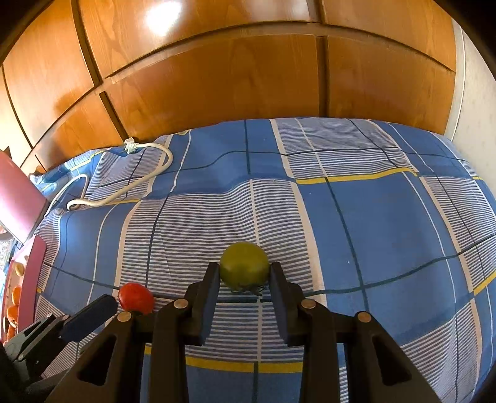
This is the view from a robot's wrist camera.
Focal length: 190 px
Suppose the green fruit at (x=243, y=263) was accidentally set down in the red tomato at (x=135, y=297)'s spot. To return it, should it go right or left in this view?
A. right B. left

A

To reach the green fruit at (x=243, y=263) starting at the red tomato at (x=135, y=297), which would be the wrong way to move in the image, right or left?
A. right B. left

B

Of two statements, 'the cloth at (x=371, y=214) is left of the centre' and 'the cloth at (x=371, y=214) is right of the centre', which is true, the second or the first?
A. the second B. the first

A

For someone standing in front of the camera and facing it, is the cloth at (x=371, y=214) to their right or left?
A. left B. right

A

